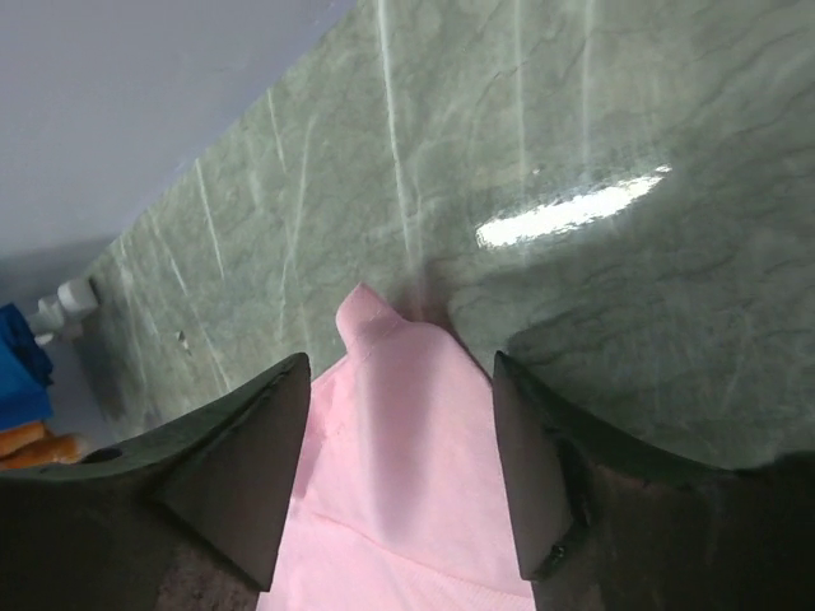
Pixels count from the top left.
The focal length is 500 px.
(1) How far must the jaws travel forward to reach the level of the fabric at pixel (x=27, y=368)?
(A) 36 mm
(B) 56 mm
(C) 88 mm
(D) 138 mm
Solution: D
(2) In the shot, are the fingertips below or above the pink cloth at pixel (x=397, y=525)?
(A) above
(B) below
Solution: A
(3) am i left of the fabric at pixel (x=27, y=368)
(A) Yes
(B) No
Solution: B
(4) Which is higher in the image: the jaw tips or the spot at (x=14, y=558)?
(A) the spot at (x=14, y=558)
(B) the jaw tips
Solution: B
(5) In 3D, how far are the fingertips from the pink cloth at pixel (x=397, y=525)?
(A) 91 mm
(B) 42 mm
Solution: A
